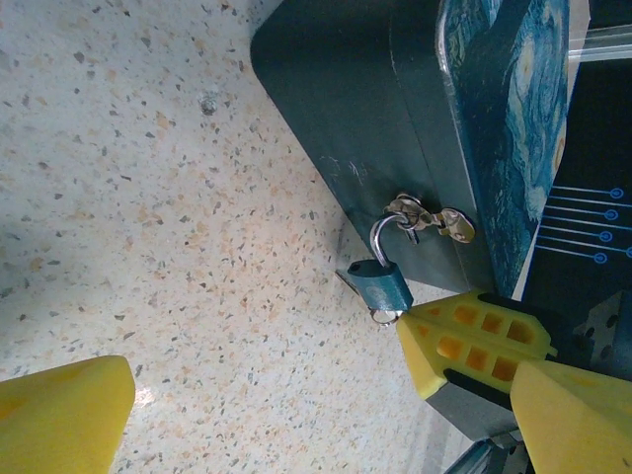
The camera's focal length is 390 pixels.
With the gripper as reference, the padlock at pixel x=380, y=284 sits to the right.
The gripper's remaining advance to be level with the padlock at pixel x=380, y=284 is 3.1 inches.
